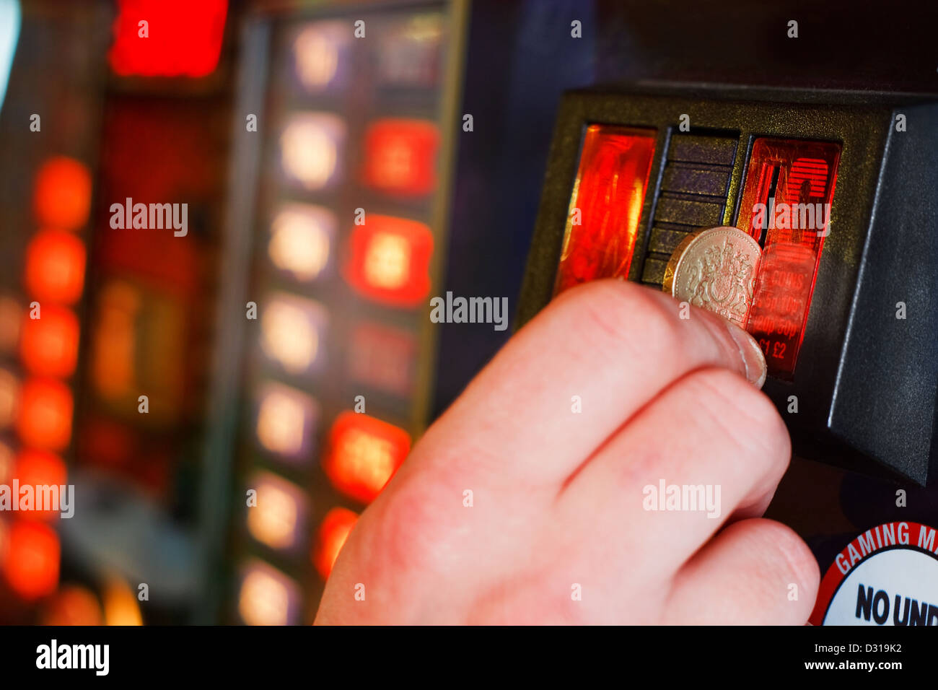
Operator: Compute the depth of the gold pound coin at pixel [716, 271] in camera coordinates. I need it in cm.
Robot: Approx. 31.7cm
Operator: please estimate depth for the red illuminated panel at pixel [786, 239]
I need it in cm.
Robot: Approx. 31.4cm
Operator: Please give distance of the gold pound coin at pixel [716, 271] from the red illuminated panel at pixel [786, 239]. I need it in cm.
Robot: Approx. 1.8cm
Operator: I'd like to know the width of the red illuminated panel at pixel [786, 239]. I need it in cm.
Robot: Approx. 2.1cm
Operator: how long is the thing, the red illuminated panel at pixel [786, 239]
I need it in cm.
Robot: Approx. 5.7cm
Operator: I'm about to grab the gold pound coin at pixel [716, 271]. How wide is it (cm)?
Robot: Approx. 2.1cm
